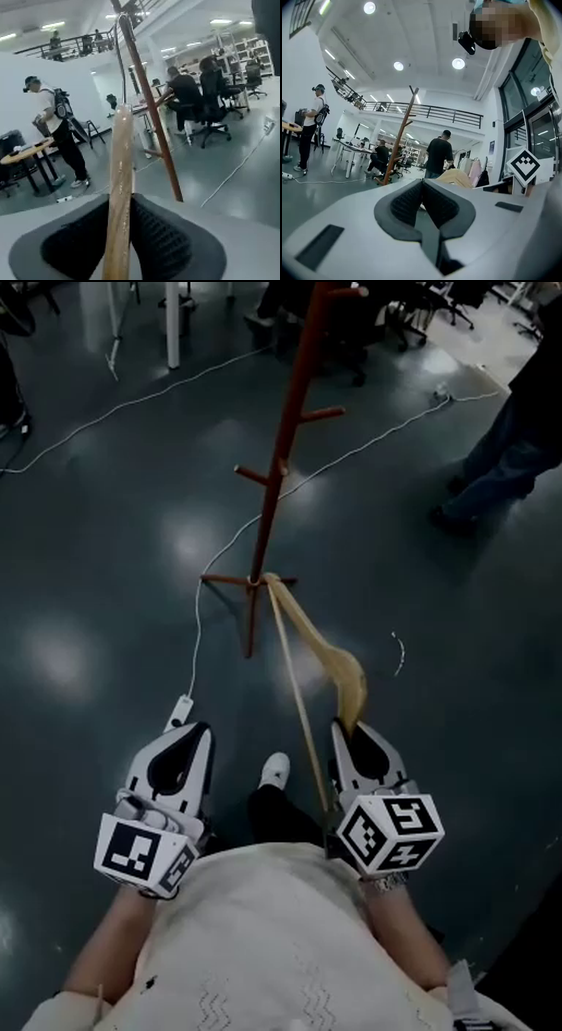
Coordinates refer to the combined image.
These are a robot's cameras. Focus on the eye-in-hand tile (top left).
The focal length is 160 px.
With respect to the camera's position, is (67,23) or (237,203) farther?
(67,23)

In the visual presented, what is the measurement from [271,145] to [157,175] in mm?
1510

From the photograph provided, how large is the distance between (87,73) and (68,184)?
344.4 cm

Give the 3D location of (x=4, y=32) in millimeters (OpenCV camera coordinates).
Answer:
(-6928, -5360, 5643)

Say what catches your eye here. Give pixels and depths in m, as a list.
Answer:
- coat stand (140, 72): 0.585 m

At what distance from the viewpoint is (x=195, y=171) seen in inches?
78.23

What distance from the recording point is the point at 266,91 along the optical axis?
4642 mm

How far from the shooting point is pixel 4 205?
2314 mm

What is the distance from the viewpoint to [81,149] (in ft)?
14.12

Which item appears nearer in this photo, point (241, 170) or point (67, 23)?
point (241, 170)

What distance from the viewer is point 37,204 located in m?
2.20

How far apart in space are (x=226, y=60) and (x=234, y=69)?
481 millimetres

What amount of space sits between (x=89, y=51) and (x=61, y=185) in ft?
19.38

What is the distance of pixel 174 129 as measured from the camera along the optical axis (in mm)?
3692

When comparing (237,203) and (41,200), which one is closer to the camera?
(237,203)

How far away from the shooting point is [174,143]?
9.740 feet

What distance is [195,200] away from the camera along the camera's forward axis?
1555 millimetres

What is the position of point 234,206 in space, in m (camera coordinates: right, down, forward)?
(0.811, 0.584, 1.320)
